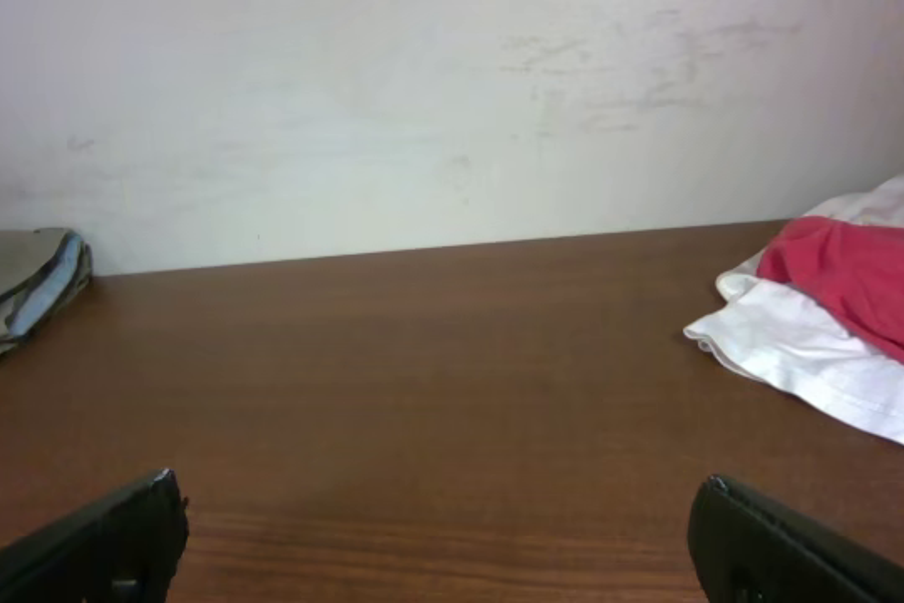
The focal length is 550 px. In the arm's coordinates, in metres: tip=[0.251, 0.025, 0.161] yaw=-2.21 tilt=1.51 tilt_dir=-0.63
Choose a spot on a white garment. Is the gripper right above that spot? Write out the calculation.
White garment: at (774, 337)
Where the gripper would land: below the image
Gap right in the image ≈ 0.214 m
Gap up in the image ≈ 0.259 m
Image right, in the arm's axes = (cos(yaw), sin(yaw)) = (cos(-2.21), sin(-2.21)) = (-0.597, -0.803)
Image up, in the arm's axes = (-sin(yaw), cos(yaw)) = (0.803, -0.597)
Move = gap right × image right + gap up × image up = 0.214 × (-0.597, -0.803) + 0.259 × (0.803, -0.597) = (0.080, -0.326) m
Goal = tip + move = (0.251, 0.025) + (0.080, -0.326) = (0.331, -0.301) m
Distance to move = √(0.080² + (-0.326)²) = 0.336 m
Lined up (within 0.02 m)? 0.336 ≥ 0.02, so no
